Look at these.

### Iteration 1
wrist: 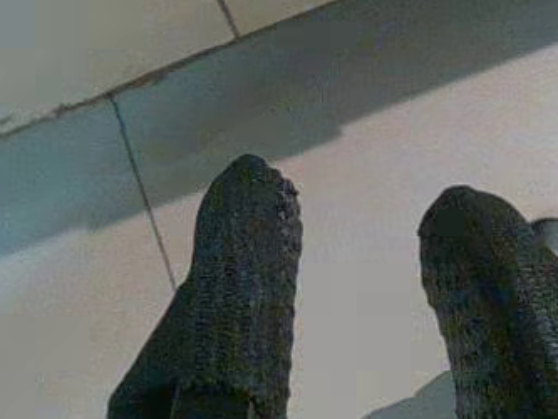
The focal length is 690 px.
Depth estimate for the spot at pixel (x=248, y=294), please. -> around 0.071 m
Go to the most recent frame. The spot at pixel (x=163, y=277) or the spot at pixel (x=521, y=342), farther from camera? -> the spot at pixel (x=163, y=277)
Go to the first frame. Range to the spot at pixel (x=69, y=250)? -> around 0.691 m

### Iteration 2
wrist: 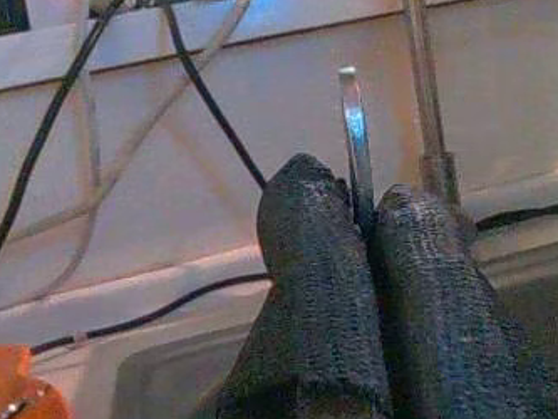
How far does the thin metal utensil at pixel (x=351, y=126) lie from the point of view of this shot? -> around 0.101 m
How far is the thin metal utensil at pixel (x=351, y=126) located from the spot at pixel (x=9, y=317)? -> around 0.478 m
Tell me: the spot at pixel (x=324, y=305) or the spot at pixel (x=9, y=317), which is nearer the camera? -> the spot at pixel (x=324, y=305)
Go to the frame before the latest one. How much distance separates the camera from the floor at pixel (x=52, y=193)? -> around 0.698 m
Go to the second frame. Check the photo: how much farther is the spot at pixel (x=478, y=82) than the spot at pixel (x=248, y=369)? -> around 0.482 m

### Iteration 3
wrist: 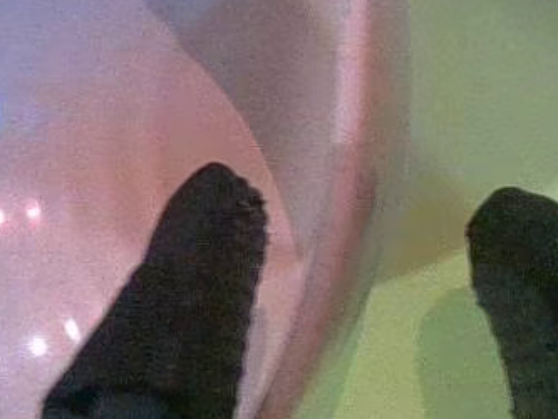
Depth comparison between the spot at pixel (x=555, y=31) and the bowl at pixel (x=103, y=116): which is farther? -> the bowl at pixel (x=103, y=116)
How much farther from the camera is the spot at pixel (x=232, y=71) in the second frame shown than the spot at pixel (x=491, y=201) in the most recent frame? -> 0.406 m
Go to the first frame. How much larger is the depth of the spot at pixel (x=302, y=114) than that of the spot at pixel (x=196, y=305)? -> around 0.601 m
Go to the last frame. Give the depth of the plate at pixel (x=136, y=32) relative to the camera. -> around 0.171 m
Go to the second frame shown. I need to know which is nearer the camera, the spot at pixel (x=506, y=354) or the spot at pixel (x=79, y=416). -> the spot at pixel (x=506, y=354)
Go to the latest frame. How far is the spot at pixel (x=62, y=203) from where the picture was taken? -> around 0.183 m
